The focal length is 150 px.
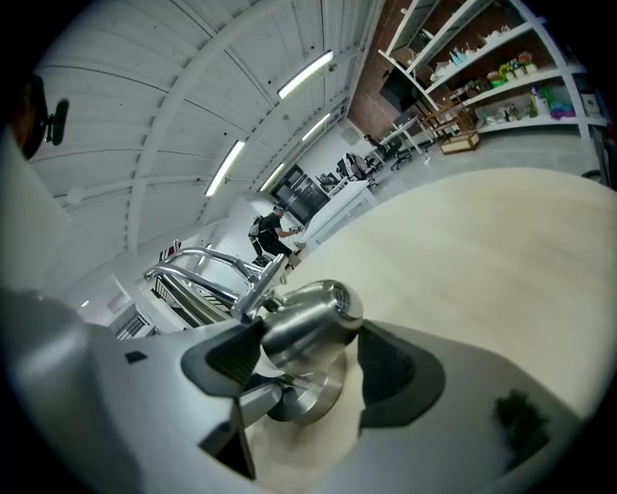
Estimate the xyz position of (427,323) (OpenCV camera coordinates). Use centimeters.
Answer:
(12.3, 8.0, 11.9)

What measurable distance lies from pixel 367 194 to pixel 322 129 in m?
5.356

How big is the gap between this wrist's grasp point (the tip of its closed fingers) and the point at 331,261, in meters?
0.359

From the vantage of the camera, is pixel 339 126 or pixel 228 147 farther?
pixel 339 126

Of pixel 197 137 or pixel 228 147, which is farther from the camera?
pixel 228 147

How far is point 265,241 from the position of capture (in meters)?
2.506

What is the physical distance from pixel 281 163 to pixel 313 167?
1.178m

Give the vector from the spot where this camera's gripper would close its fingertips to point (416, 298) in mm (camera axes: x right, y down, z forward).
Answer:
(137, 10, 45)

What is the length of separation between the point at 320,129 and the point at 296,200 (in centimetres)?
281.1

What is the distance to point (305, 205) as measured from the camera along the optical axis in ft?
16.755

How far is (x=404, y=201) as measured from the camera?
0.346 meters

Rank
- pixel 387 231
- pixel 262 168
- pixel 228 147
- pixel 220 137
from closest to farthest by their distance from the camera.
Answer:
pixel 387 231 → pixel 220 137 → pixel 228 147 → pixel 262 168

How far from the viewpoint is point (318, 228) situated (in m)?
1.031

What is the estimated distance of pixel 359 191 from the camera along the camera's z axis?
2.883 ft

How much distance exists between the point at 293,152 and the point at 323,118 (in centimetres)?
155.1

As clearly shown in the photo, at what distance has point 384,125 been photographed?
3530 millimetres

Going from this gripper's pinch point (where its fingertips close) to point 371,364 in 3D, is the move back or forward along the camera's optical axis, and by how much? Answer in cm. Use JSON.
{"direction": "back", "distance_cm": 4.5}

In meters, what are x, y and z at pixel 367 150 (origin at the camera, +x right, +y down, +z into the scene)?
(2.071, -3.614, 4.604)

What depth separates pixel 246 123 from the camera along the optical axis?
2114mm

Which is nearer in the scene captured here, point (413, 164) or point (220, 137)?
point (220, 137)

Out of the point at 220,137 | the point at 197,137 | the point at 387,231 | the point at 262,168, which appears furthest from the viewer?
the point at 262,168

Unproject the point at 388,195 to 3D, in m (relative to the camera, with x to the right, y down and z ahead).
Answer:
(1.544, -1.074, 2.655)

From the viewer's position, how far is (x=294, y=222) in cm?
521.6

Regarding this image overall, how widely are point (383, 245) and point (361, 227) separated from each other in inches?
7.28

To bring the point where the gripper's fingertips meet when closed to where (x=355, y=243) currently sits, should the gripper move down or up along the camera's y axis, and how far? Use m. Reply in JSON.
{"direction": "up", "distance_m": 0.066}

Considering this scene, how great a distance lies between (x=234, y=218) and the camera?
4406 millimetres

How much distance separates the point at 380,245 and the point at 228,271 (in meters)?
5.066
